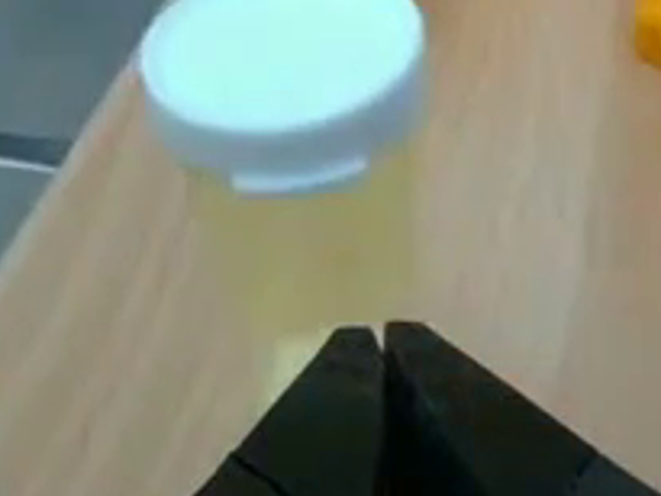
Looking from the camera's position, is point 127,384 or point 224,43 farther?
point 127,384

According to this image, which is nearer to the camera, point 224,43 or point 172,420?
point 224,43

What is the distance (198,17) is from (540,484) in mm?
59

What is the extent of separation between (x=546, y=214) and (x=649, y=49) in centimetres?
4.0

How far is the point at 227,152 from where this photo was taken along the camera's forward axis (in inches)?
3.91

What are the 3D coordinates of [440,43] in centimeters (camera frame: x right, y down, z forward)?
(2.0, -3.8, 19.1)

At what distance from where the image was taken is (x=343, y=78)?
0.320 feet

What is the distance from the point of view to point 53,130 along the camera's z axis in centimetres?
171.0

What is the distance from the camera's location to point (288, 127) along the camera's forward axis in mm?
96

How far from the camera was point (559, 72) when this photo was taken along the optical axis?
0.596 ft

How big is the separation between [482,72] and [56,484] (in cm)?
10.0

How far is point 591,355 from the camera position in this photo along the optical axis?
0.466ft

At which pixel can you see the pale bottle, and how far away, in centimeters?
[285, 152], 9.8 centimeters

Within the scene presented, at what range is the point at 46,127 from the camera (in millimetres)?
1719

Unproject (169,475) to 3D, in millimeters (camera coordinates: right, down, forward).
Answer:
(-21, 29, 137)

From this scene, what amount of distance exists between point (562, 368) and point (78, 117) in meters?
1.664

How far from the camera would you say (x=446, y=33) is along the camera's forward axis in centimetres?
19.3
